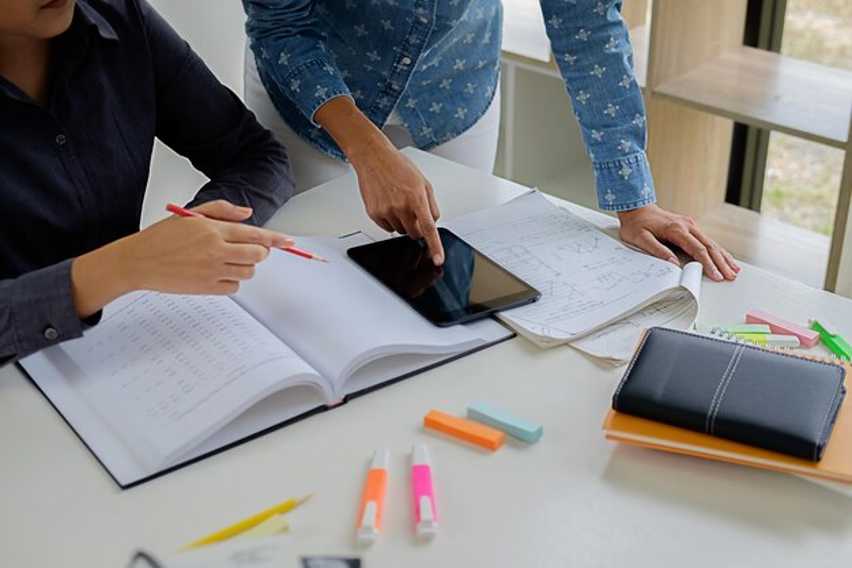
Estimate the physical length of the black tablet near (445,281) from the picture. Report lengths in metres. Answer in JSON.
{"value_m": 0.18}
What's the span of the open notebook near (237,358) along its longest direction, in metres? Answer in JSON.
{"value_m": 0.39}
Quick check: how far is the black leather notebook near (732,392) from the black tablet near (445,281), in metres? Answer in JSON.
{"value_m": 0.33}
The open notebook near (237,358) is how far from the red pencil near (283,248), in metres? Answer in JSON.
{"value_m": 0.11}
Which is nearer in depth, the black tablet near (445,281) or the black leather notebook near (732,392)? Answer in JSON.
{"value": "black leather notebook"}
